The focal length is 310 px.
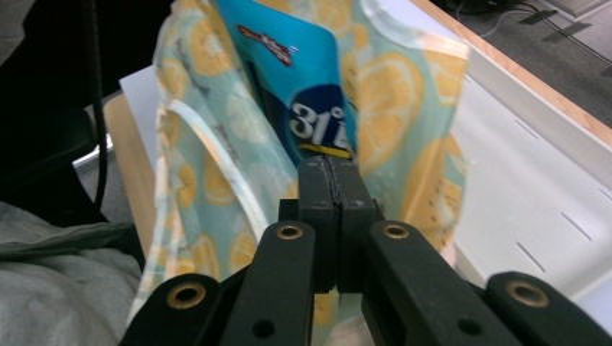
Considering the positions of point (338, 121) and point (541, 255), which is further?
point (541, 255)

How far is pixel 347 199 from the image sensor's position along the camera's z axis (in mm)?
87

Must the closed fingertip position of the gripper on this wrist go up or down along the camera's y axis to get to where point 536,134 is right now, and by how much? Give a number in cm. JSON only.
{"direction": "up", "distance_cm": 5.4}

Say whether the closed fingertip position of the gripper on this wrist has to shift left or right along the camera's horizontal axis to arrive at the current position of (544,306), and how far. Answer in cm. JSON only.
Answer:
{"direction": "right", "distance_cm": 3.3}

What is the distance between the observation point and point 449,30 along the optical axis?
0.515m

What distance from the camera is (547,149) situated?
1.240ft

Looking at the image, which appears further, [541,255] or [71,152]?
[71,152]

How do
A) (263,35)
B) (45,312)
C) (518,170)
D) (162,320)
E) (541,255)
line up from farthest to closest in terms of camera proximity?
(518,170), (541,255), (45,312), (263,35), (162,320)

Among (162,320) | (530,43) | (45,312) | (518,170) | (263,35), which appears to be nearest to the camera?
(162,320)

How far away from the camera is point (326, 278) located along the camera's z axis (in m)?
0.086

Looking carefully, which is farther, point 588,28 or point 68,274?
point 588,28

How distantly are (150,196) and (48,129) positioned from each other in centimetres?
15.5

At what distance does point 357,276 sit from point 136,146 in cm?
48.5

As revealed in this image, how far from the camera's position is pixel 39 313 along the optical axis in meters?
0.271

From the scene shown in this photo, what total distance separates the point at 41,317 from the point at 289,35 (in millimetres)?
316

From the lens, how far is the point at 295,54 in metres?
0.163

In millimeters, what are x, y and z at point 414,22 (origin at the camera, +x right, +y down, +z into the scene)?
(182, -250, 518)

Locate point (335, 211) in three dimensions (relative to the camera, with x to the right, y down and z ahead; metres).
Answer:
(0.008, 0.011, 0.086)

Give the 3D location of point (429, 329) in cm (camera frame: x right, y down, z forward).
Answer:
(2.0, 2.5, 4.9)

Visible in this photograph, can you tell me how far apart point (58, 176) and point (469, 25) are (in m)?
1.661

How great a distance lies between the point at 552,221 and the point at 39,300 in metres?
0.513

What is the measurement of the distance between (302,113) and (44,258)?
1.391ft

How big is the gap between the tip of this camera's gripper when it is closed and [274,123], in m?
0.103

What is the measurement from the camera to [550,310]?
5.3cm

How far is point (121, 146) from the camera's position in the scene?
1.594 ft

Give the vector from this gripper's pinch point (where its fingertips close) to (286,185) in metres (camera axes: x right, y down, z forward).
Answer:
(-0.017, -0.001, 0.032)

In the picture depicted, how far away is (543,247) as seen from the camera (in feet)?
1.066
